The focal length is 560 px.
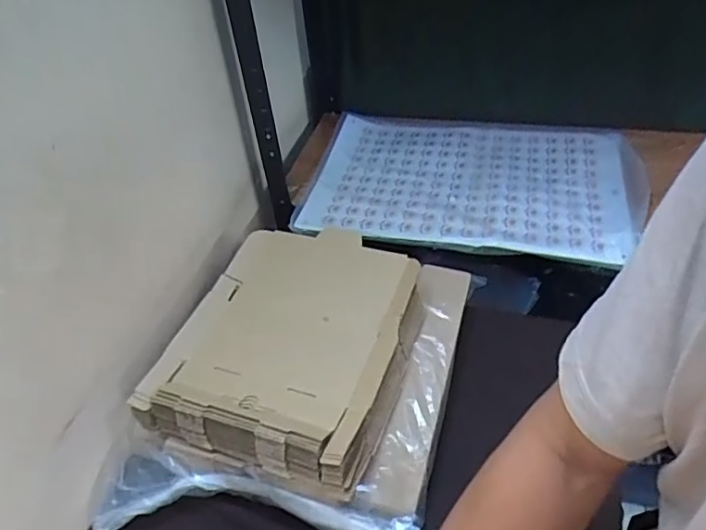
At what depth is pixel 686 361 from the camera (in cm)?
27.7

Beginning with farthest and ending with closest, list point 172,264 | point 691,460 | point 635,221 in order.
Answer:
point 635,221 > point 172,264 > point 691,460

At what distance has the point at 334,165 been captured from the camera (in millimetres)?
949

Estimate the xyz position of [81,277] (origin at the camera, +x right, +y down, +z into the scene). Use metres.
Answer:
(-0.272, 0.012, 0.557)

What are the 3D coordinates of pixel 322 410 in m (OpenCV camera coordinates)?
(-0.032, 0.155, 0.593)

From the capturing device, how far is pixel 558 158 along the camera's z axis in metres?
0.924

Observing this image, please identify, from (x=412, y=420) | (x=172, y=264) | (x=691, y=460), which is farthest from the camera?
(x=172, y=264)

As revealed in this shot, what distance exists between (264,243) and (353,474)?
33.2 cm

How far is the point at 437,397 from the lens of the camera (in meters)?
0.650

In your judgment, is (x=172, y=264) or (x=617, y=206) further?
(x=617, y=206)

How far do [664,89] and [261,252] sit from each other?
0.677 m

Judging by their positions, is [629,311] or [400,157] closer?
[629,311]

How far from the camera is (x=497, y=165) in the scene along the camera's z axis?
92.8 cm

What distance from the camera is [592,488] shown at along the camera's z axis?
0.365 meters

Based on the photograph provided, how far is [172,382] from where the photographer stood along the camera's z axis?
0.620m

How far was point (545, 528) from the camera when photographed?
36.6cm

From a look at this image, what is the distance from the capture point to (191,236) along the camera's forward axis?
28.89 inches

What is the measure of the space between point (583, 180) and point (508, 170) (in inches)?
4.59

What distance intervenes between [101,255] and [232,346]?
0.623 ft

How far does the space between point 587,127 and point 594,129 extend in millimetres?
11

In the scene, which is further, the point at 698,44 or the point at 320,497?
the point at 698,44

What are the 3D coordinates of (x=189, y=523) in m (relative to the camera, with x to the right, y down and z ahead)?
(-0.179, 0.282, 0.609)

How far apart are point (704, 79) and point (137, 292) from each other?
87.4 cm
